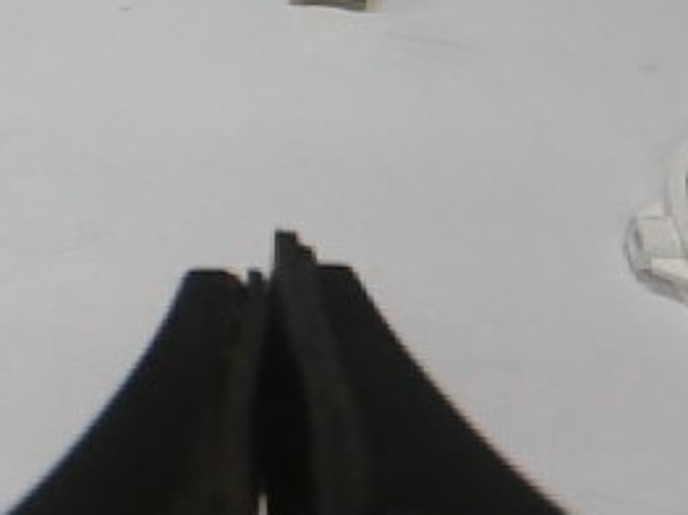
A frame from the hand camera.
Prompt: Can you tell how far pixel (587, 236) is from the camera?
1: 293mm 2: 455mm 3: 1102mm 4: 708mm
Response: 2

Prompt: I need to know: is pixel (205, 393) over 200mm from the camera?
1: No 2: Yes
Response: 1

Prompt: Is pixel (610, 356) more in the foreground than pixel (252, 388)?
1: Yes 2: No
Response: 2

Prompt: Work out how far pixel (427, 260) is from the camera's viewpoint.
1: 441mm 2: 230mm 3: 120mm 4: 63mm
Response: 1

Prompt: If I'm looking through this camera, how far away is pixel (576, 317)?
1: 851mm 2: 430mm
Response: 2

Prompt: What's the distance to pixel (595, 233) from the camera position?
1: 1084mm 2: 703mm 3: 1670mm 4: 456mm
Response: 4

